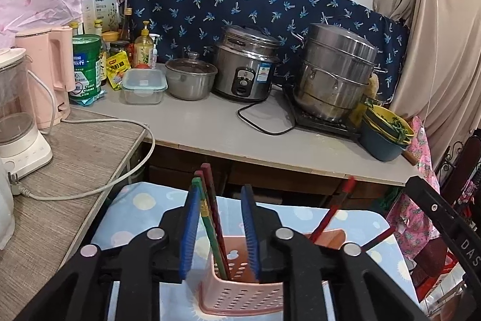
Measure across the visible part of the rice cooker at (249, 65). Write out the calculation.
Real span: about 22.9 cm
Endpoints: (214, 54), (273, 74)
Apparent span = sqrt((273 - 214)^2 + (74 - 54)^2) = 62 px
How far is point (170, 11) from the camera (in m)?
0.95
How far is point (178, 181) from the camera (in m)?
0.77
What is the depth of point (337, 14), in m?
0.85
